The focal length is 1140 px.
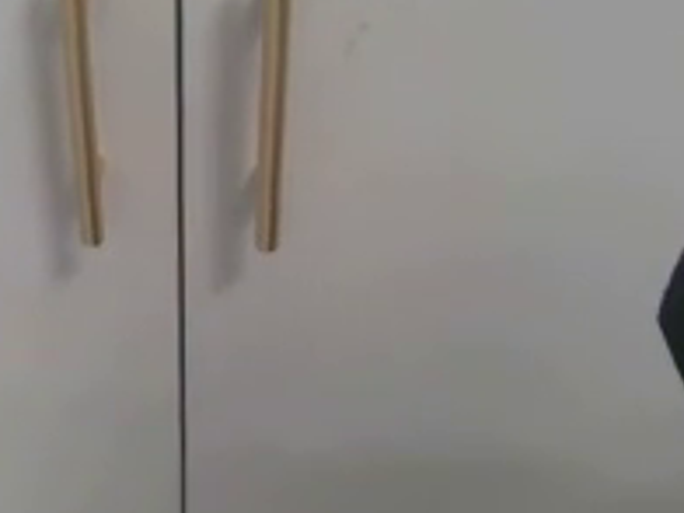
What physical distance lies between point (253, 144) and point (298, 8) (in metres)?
0.066

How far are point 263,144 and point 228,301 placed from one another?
114mm

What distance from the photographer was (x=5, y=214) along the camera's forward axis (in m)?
0.511

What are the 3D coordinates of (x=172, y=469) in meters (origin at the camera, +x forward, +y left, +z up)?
(0.635, 0.098, -0.121)

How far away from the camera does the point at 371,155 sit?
0.504 meters

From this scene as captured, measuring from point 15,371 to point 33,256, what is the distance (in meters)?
0.082

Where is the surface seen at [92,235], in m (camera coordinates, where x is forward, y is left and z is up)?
(0.486, 0.109, 0.009)

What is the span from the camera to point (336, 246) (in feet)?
1.760

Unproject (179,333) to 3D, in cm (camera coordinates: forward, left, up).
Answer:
(56.7, 8.3, -3.9)

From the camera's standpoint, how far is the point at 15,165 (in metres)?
0.494

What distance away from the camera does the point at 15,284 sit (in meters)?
0.538

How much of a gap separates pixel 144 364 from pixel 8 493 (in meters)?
0.140

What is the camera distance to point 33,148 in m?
0.488

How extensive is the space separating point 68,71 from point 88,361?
0.641ft

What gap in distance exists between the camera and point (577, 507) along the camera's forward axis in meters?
0.677

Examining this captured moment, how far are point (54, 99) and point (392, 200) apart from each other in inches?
6.13

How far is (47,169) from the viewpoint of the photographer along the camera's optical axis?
0.497m

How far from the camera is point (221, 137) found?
1.615 ft
